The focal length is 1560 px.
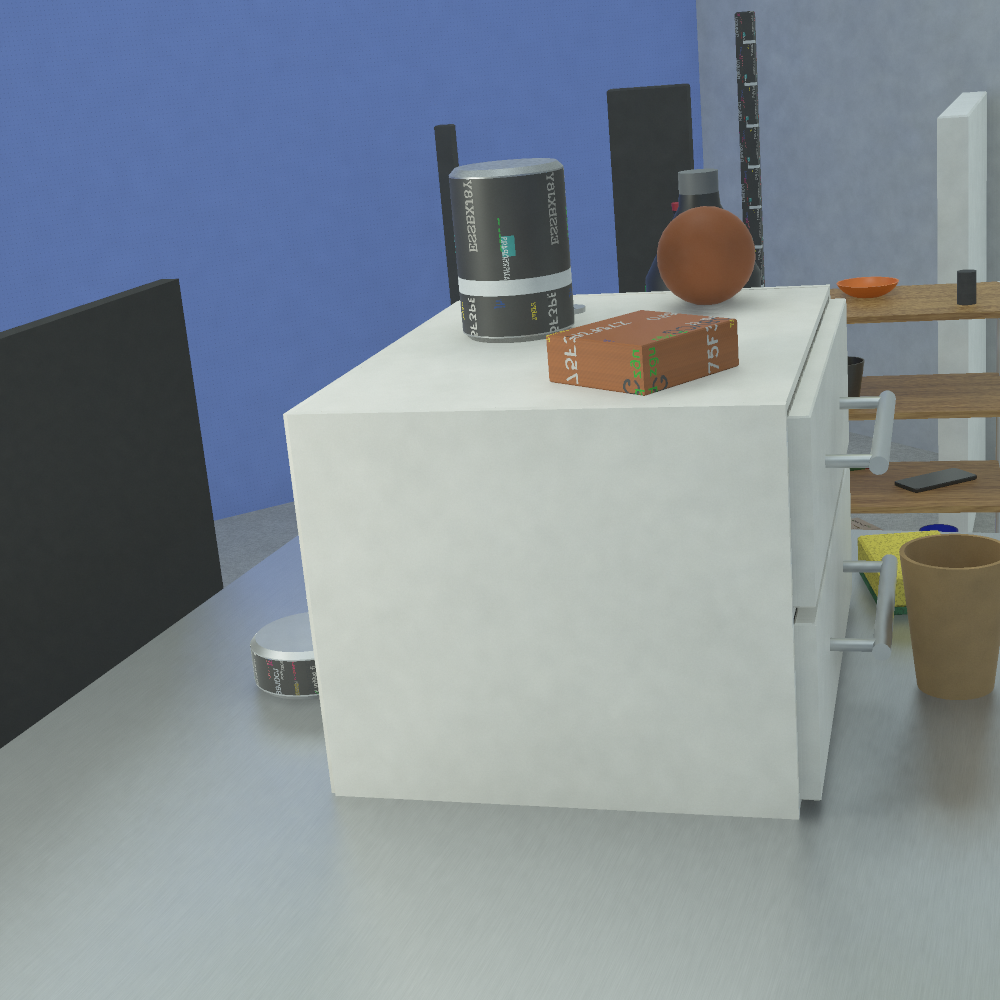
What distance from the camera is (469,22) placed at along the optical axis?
15.083ft

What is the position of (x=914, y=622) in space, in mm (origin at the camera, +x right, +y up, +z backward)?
(260, -77, -982)

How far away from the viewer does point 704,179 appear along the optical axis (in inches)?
45.99

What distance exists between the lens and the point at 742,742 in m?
0.85

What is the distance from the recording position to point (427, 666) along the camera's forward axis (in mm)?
886

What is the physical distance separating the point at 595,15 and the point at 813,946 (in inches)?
174.08

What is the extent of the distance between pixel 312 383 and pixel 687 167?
5.127 feet

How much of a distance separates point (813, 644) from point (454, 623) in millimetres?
197

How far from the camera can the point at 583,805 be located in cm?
88.7

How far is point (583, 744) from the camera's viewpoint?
87.5cm

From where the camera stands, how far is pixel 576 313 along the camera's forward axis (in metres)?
1.08

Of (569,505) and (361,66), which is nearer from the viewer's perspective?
(569,505)

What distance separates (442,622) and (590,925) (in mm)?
191

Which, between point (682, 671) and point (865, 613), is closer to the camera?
point (682, 671)

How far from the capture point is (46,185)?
4059 millimetres

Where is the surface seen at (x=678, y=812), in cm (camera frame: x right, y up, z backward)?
(10.0, -17.5, -87.3)

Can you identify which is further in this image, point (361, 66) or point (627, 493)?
point (361, 66)
